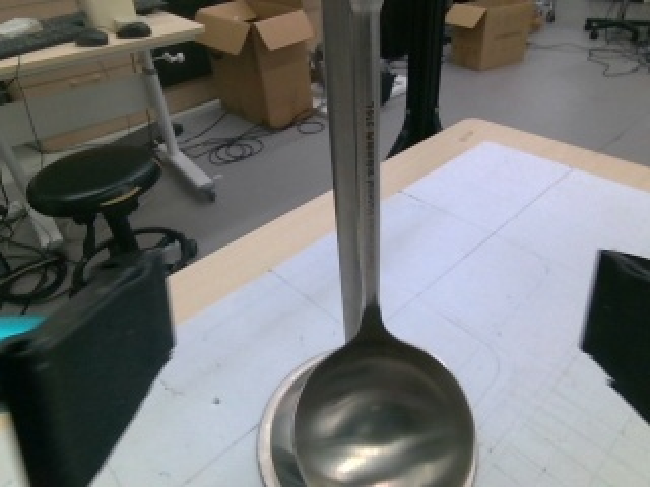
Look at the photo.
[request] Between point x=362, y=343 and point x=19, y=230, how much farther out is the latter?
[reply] 1.46 m.
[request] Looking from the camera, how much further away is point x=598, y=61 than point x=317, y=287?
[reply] 2.48 m.
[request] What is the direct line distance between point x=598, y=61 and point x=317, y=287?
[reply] 3.34 m.
